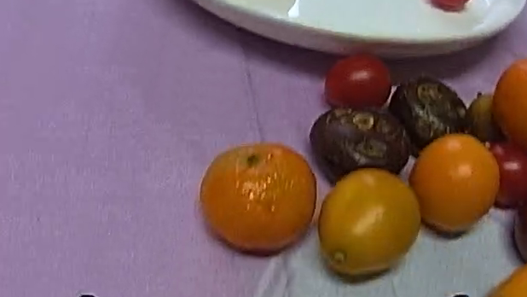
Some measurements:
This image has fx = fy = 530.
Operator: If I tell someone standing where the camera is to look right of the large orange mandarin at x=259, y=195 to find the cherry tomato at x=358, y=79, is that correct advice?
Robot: yes
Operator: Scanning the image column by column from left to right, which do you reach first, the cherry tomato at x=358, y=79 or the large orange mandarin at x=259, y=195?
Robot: the large orange mandarin
